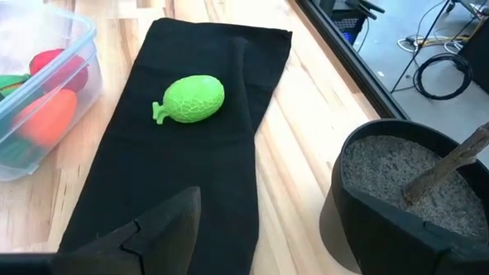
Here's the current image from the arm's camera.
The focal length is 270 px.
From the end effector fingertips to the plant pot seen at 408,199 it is 13.2 cm.
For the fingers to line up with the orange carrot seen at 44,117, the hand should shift 19.7 cm to the left.
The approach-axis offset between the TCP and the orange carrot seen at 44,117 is 14.2 cm.
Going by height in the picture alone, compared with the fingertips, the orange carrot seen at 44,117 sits higher.
